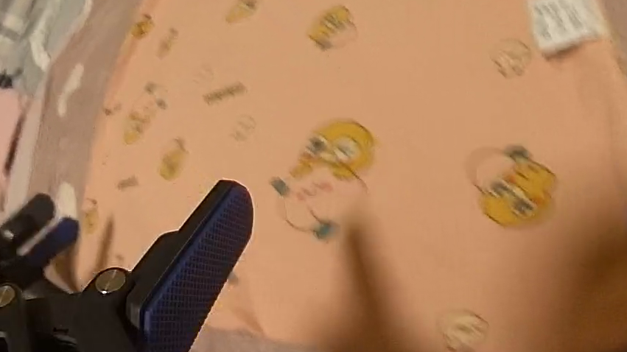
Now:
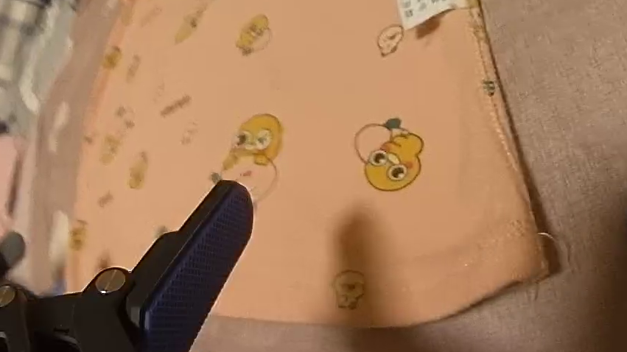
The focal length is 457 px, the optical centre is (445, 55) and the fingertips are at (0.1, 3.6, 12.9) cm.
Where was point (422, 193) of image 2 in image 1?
[555, 234]
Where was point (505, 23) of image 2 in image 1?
out of view
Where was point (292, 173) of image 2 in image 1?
[385, 192]
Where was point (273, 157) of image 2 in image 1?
[360, 171]
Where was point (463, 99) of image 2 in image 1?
[611, 138]
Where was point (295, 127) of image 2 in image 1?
[389, 140]
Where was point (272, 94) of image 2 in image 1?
[357, 99]
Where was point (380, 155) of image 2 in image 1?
[502, 186]
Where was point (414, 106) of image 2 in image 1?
[544, 137]
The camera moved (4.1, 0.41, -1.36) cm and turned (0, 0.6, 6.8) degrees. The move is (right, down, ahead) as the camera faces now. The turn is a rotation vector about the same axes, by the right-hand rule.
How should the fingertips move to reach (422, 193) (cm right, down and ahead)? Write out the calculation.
In image 1: (555, 234)
Lens distortion: noticeable, but triangulation still works here
Corrected for the turn = (555, 234) rotated by (0, -0.6, -6.8) degrees = (570, 220)
Parallax in x = 570 - 422 = 148 px
Pixels from centre = 570 - 445 = 125 px
Depth = (focal length * move right - pixels from centre * move ahead) / parallax = (457 * 4.1 - 125 * (-1.36)) / 148 = (1873.7 - (-170)) / 148 = 2043.7 / 148 = 13.8 cm
Right of the camera = (x - centre x) * depth / focal length = (422 - 445) * 13.8 / 457 = -0.7 cm
Down from the camera = (y - centre y) * depth / focal length = (193 - 55) * 13.8 / 457 = 4.2 cm
From the fingertips = (right, down, depth) - fingertips = (-0.7, 4.2, 13.8) - (0.1, 3.6, 12.9) = (-0.8, 0.6, 0.9) cm
If I closed now, would that point be between the fingertips? maybe
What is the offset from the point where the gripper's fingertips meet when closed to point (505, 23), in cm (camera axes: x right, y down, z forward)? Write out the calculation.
In image 1: out of view, so can't triangulate
Estimated depth ≈ 14.6 cm
Right of the camera = (x - centre x) * depth / focal length = (505 - 445) * 14.6 / 457 = 1.9 cm
Down from the camera = (y - centre y) * depth / focal length = (23 - 55) * 14.6 / 457 = -1.0 cm
From the fingertips = (right, down, depth) - fingertips = (1.9, -1.0, 14.6) - (0.1, 3.6, 12.9) = (1.8, -4.6, 1.7) cm
If I closed now, would that point be between the fingertips? no
